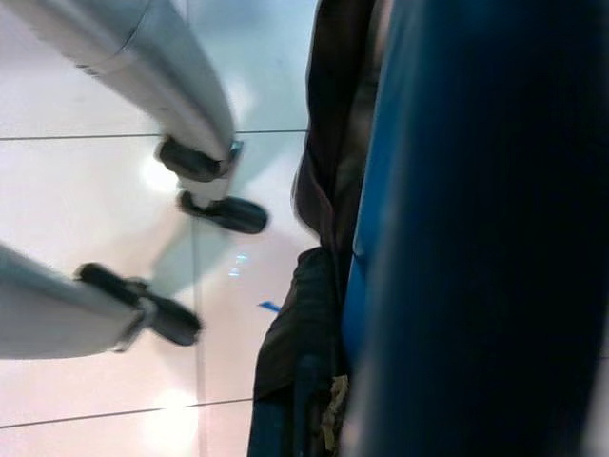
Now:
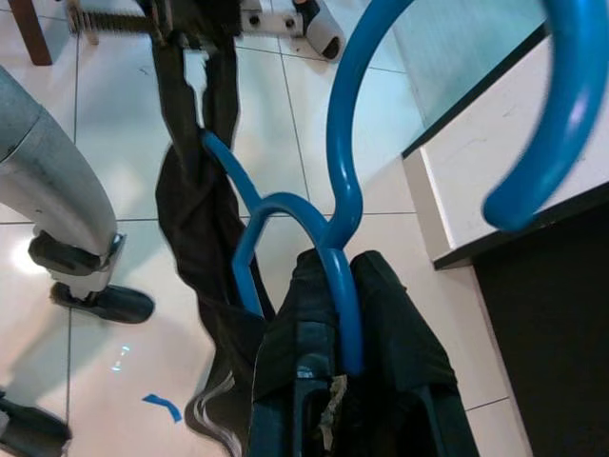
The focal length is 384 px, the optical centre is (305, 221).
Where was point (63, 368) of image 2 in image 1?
[191, 271]
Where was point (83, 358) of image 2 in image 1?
[207, 263]
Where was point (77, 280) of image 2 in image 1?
[200, 187]
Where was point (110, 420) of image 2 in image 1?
[232, 319]
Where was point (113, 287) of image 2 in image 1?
[232, 198]
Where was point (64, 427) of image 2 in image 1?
[195, 319]
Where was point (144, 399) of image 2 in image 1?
[260, 305]
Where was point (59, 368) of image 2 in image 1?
[188, 270]
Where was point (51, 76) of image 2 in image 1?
out of view
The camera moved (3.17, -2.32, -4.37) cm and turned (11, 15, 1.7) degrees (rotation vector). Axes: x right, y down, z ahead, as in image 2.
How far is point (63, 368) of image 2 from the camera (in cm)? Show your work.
In image 1: (191, 271)
Lens distortion: small
Corrected for the turn = (191, 271) rotated by (-11, -15, -1.7) degrees = (63, 367)
Disparity in y = 367 − 368 = -1 px, too small to triangulate
Depth ≈ 65.0 cm
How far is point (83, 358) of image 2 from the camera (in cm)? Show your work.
In image 1: (207, 263)
Lens distortion: small
Corrected for the turn = (207, 263) rotated by (-11, -15, -1.7) degrees = (84, 355)
Disparity in y = 355 − 358 = -3 px, too small to triangulate
Depth ≈ 66.4 cm
